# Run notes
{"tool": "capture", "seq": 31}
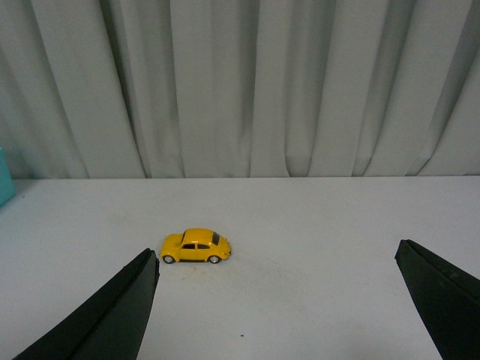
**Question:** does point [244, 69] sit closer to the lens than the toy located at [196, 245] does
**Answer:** Nope

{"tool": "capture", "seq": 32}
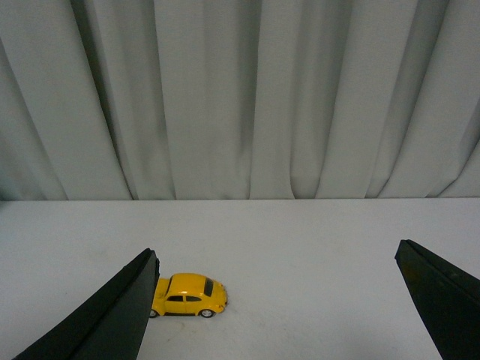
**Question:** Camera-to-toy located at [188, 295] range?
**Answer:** 35.8 cm

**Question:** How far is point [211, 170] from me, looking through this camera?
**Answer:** 54.8 cm

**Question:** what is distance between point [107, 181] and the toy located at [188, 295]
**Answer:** 31.8 cm

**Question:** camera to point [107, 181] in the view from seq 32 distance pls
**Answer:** 57.0 cm

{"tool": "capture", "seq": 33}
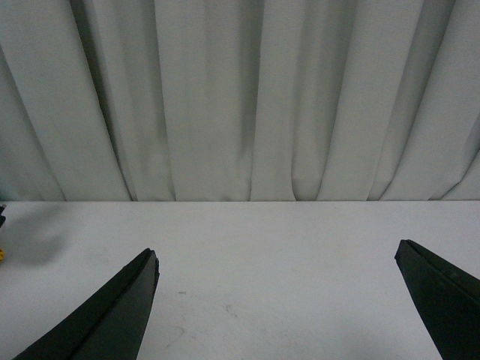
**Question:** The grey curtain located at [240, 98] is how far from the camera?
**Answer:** 46.2 cm

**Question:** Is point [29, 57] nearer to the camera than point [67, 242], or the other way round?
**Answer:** Point [29, 57]

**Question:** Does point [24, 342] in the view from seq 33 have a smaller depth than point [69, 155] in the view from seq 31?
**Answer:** Yep

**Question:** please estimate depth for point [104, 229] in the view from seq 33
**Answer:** 52.1 cm

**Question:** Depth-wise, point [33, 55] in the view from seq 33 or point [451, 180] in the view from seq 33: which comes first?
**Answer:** Point [33, 55] in the view from seq 33

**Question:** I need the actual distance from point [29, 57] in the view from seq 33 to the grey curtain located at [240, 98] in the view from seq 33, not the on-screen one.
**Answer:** 30.5 cm

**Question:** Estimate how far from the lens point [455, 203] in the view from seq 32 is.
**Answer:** 58.9 cm

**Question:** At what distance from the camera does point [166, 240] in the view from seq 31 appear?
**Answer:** 45.2 cm

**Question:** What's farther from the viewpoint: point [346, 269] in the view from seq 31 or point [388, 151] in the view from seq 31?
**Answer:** Point [388, 151] in the view from seq 31

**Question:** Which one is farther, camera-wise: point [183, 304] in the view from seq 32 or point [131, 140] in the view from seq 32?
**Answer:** Point [131, 140] in the view from seq 32

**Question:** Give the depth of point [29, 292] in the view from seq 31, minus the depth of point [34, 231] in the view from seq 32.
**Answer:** -10.8 cm

